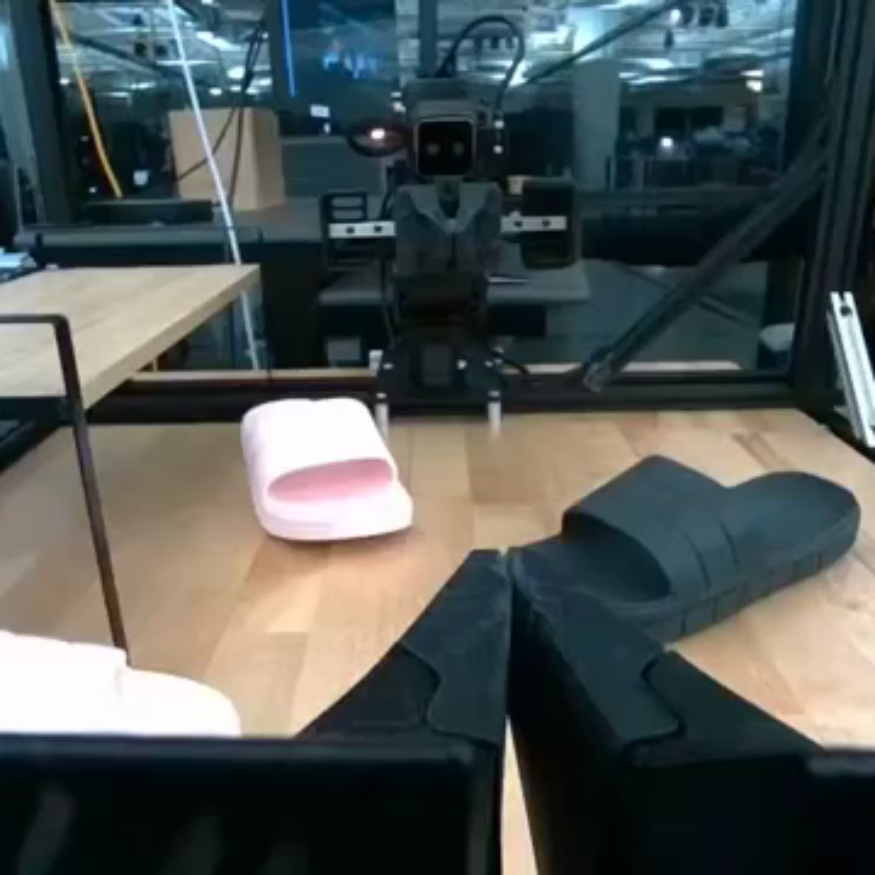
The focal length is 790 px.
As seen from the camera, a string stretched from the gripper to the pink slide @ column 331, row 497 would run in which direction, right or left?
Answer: Left
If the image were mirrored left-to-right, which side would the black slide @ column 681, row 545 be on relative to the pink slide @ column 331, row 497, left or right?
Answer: Left
